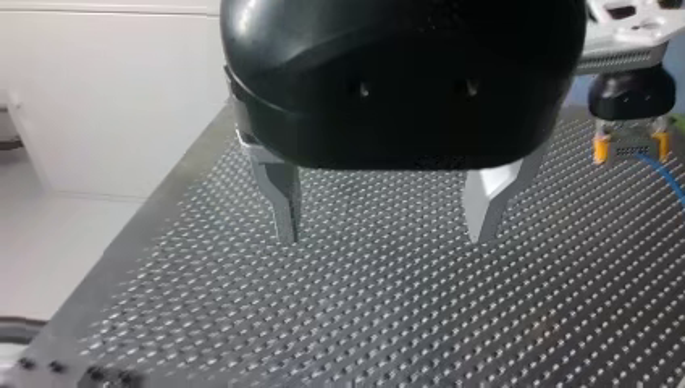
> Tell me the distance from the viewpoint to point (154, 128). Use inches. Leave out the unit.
64.8
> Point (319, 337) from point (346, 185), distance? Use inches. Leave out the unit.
11.0
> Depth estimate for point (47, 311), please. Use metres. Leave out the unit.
1.469
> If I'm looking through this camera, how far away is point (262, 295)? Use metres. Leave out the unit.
0.536
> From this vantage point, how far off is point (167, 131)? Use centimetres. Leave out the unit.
164.8
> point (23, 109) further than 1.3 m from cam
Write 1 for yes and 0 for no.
1
